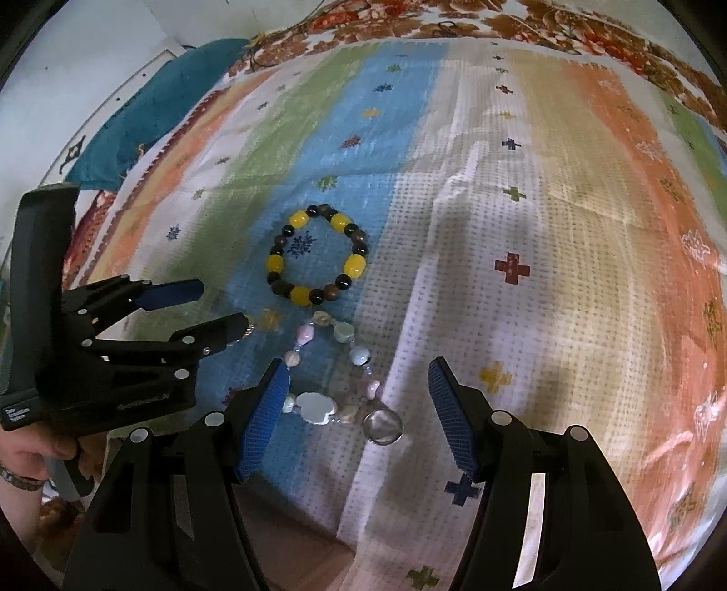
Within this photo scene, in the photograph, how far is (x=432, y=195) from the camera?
0.175 m

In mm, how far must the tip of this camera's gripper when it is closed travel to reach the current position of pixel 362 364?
15

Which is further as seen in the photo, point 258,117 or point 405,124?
point 258,117

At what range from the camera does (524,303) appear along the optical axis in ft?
0.426

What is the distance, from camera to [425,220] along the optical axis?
169mm

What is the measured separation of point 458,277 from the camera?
0.483 feet

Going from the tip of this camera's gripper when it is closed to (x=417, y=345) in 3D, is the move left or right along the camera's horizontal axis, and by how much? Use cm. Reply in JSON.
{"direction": "right", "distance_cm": 2.7}

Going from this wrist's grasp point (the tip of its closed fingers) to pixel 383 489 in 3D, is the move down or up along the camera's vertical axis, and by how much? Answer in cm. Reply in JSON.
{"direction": "down", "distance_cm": 5.9}

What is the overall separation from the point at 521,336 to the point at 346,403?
9.7 cm

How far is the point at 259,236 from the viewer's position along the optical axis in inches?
8.41

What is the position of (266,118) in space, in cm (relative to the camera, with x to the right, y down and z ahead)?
(-13.2, -24.6, 31.0)

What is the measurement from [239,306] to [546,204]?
8.89 inches

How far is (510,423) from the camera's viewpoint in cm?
7.1

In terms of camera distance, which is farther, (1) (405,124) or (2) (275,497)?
(1) (405,124)

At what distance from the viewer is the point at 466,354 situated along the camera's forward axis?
0.429ft

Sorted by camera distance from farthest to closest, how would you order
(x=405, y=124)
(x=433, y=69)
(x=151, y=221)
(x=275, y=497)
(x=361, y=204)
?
(x=151, y=221) > (x=433, y=69) > (x=405, y=124) > (x=361, y=204) > (x=275, y=497)

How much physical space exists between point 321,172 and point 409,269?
0.128m

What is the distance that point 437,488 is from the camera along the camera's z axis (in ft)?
0.350

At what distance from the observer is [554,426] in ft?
0.335

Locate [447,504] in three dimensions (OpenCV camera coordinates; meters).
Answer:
(0.040, 0.098, 0.101)

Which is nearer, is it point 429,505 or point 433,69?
point 429,505

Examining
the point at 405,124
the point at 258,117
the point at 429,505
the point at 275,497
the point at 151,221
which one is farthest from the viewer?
the point at 258,117

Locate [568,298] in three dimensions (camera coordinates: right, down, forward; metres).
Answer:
(0.112, 0.000, 0.122)

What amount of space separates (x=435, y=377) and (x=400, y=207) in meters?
0.115

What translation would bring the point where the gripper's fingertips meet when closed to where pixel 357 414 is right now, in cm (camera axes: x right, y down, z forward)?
(-0.4, 2.4, 0.7)

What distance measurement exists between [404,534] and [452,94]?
1.182 ft
